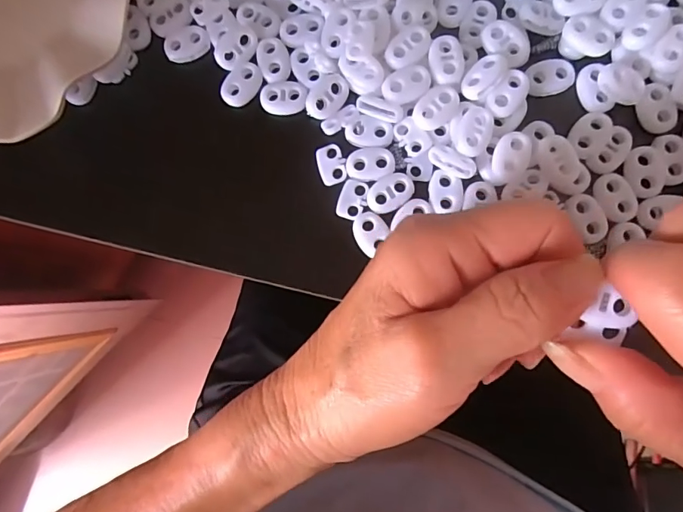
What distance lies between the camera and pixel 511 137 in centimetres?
20.4

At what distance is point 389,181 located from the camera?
0.213m

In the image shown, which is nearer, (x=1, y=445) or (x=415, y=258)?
(x=415, y=258)

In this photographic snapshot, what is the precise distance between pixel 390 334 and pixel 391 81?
0.129m

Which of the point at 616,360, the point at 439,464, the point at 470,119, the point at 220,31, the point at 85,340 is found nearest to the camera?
the point at 616,360

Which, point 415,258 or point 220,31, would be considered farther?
point 220,31

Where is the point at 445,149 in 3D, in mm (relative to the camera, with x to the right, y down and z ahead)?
(47, -48, 211)

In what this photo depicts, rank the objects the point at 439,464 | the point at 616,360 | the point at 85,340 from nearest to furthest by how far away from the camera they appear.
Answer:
the point at 616,360, the point at 439,464, the point at 85,340

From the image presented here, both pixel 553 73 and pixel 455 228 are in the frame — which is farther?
pixel 553 73

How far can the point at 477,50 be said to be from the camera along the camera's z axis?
0.216 m

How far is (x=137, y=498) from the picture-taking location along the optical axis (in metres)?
0.177

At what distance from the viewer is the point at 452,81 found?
20.9 cm

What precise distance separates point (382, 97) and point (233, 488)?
172 millimetres

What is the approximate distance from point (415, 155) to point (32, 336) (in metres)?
0.634

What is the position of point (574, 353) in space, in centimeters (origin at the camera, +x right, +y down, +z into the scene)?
(7.0, 2.9, 13.9)

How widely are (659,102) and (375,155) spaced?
0.423 ft

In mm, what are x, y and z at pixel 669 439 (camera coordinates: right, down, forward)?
(93, 52, 131)

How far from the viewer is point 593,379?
13.8 cm

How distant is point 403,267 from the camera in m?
0.140

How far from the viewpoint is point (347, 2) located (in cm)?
21.5

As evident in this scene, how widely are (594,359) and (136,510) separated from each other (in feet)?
0.560

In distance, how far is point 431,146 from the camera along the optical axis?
0.211m
